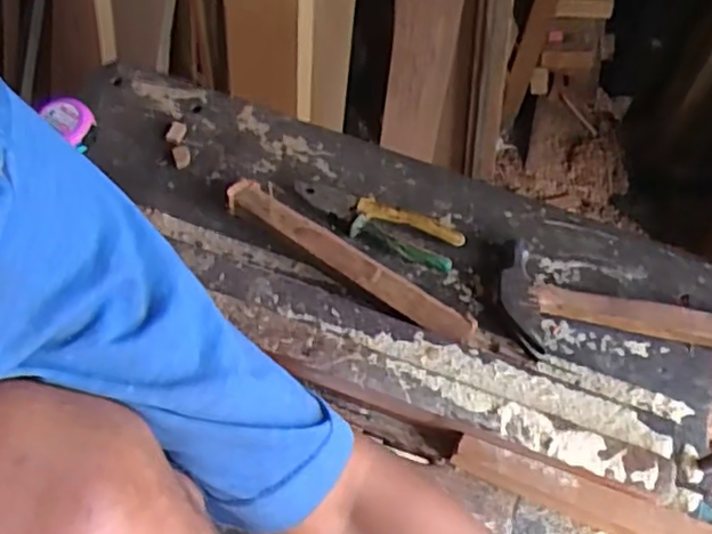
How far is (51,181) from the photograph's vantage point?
245 mm

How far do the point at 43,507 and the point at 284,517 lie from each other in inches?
4.94

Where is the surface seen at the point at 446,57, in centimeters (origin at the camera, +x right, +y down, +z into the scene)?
(17.7, -40.9, 141.6)

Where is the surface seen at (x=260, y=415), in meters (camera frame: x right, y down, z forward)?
(-0.039, 0.061, 0.298)

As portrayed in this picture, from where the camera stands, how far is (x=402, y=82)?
151.4 centimetres

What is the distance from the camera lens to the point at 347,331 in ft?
2.291

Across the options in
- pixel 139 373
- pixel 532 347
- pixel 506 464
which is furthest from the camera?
pixel 532 347

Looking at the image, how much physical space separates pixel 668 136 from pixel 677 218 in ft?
0.664

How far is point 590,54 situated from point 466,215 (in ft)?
3.701

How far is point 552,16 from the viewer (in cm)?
172.3

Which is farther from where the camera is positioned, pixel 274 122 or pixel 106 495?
pixel 274 122

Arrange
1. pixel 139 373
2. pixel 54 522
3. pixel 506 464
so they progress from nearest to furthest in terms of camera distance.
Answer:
pixel 54 522 < pixel 139 373 < pixel 506 464

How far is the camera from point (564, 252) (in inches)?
32.38

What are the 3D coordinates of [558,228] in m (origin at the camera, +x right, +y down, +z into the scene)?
(0.236, -0.045, 0.846)

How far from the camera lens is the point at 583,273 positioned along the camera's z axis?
0.817 m

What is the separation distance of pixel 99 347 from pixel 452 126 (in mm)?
1576

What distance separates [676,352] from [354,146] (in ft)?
1.435

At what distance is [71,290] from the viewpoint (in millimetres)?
246

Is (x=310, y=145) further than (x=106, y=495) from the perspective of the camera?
Yes

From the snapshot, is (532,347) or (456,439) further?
(532,347)

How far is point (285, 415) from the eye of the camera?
12.26 inches

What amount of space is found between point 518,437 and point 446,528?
1.039 feet

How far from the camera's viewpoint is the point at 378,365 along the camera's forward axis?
0.677 meters
